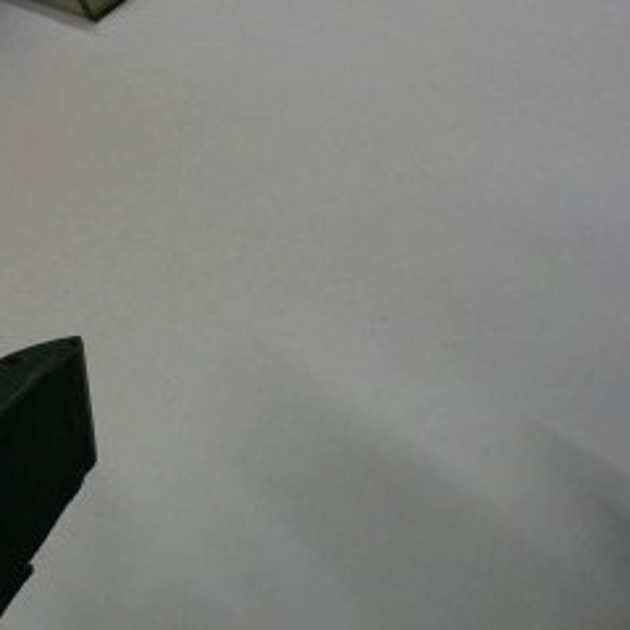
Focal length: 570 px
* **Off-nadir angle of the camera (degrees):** 38
